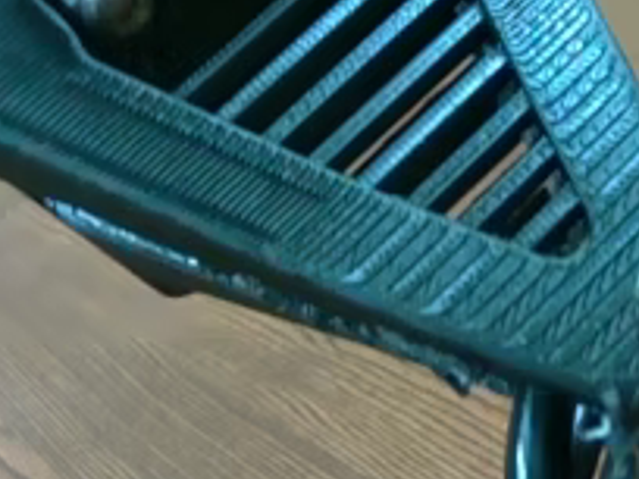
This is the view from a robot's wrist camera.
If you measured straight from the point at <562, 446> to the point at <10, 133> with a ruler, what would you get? 2.1 inches or so.
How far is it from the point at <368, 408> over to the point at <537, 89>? Best guess: 17.6 inches.
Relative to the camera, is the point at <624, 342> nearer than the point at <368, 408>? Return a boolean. true
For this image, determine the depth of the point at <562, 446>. I'd estimate 3.4 inches.
